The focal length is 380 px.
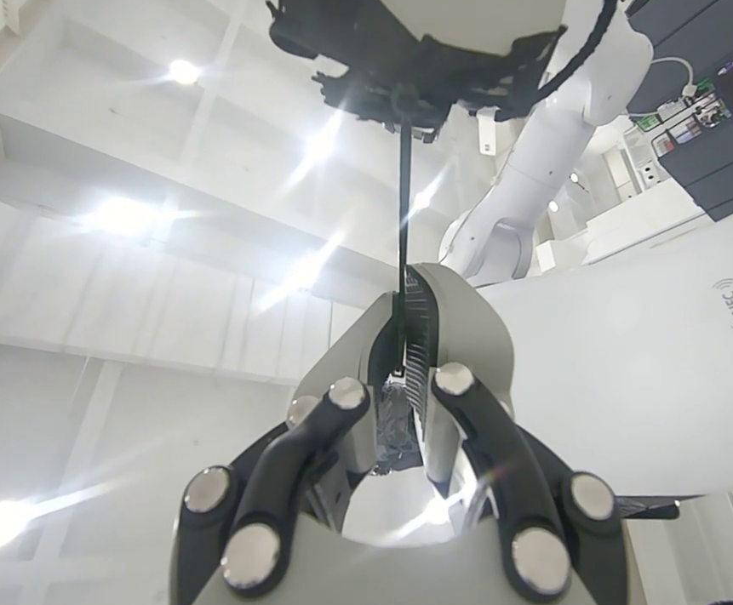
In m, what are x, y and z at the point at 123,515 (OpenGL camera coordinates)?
(-2.420, -2.140, -4.166)

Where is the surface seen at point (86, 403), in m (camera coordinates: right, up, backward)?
(-2.961, -1.071, -4.395)

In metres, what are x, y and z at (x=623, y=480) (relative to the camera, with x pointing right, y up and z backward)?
(0.215, -0.148, -0.302)

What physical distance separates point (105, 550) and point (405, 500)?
3016mm

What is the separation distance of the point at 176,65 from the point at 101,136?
1576 millimetres

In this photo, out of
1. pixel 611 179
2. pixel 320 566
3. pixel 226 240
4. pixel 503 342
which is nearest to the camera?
pixel 320 566

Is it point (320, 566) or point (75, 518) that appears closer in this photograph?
point (320, 566)

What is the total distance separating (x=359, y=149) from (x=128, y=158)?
128.75 inches

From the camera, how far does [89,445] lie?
4.290 meters

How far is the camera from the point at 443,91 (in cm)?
7.5

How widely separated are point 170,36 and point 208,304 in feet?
12.986

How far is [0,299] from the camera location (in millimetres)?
4390

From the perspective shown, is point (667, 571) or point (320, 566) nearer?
point (320, 566)

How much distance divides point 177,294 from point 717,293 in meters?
5.471

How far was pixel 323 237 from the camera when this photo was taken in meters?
5.925

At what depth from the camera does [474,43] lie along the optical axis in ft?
0.236

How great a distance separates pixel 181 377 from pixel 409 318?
529.6 centimetres

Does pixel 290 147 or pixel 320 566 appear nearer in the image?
pixel 320 566

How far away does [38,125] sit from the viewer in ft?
15.102

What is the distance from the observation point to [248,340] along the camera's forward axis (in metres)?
5.375

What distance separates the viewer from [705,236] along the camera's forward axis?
0.270m

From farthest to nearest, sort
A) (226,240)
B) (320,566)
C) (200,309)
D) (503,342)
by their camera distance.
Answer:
(226,240) > (200,309) > (503,342) > (320,566)

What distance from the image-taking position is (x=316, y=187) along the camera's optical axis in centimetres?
606.7
